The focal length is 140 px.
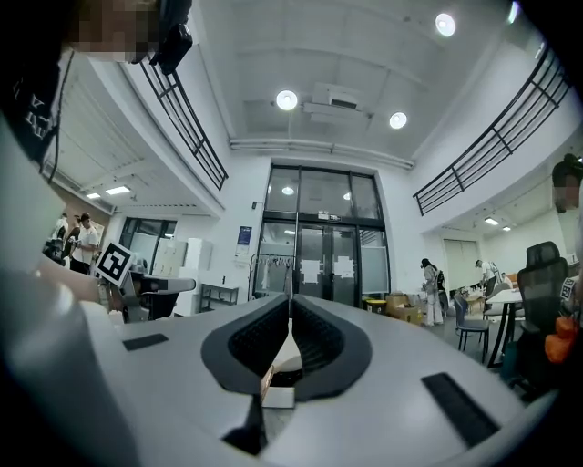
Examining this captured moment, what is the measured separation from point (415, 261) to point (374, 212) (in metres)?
1.71

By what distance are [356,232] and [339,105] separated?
9.711ft

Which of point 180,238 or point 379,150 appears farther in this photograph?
point 379,150

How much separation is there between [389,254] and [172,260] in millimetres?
5192

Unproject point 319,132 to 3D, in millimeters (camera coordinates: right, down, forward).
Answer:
(822, -2881, 3599)

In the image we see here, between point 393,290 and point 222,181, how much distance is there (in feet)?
16.73

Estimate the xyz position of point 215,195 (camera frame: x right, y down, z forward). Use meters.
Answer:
(-1.629, -0.717, 2.691)

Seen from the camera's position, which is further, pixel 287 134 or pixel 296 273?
pixel 287 134

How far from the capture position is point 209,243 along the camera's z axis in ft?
9.44

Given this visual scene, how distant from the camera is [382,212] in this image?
11.440 feet

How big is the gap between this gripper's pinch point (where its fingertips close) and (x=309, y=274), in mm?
3112

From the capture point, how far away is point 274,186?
3.77m

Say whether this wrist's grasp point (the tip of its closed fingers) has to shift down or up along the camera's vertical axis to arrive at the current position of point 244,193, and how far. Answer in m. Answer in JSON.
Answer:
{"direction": "up", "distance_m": 0.952}

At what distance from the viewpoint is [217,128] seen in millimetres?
2696

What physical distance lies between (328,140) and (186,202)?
433.3 centimetres

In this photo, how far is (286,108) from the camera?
8.560ft

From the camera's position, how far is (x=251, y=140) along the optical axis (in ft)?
11.17

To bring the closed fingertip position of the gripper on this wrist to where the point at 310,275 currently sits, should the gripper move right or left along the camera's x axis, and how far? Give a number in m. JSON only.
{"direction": "right", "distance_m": 0.425}

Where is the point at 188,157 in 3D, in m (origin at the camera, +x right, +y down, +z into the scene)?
(-1.596, -1.107, 1.691)

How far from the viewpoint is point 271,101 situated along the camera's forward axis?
2.84 meters

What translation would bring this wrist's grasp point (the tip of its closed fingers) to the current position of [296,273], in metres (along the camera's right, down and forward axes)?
(0.115, 0.942, 2.935)

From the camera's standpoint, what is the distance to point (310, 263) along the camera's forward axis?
10.209 feet

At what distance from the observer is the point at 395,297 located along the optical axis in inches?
90.00

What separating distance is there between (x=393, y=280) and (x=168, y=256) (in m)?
5.32
